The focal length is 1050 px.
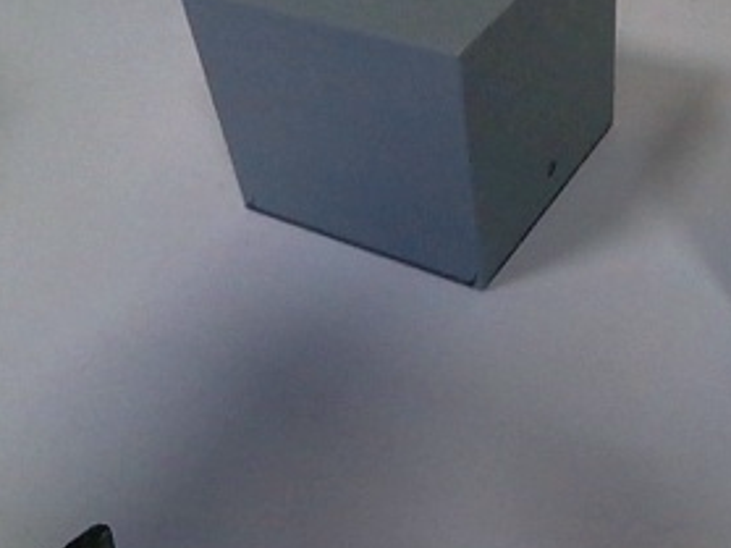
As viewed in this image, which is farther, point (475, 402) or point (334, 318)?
point (334, 318)

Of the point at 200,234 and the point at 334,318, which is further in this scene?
the point at 200,234

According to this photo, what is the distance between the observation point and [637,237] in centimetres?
31.7

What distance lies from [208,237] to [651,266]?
14.2 centimetres

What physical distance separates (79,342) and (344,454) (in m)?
0.096

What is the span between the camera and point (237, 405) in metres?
0.292

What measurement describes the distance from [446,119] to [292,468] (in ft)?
0.324

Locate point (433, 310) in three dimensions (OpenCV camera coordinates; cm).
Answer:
(2.0, 1.1, 30.7)

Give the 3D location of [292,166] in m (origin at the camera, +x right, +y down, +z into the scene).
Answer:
(-0.022, -0.032, 0.322)

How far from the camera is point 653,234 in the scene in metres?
0.317

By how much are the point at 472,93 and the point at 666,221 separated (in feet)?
0.307

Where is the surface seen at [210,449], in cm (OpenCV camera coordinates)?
(-4.1, 4.7, 28.1)

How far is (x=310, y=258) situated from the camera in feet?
1.093

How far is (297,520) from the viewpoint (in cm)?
26.1

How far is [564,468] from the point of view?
0.259 metres

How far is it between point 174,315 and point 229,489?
0.070 m

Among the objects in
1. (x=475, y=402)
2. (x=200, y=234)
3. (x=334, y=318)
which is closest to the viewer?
(x=475, y=402)

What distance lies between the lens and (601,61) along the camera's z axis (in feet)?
1.084

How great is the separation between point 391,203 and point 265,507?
95 millimetres

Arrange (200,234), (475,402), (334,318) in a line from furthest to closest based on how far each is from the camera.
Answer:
(200,234), (334,318), (475,402)

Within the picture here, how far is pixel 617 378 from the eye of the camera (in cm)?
27.8

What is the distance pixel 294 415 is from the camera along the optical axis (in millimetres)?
286
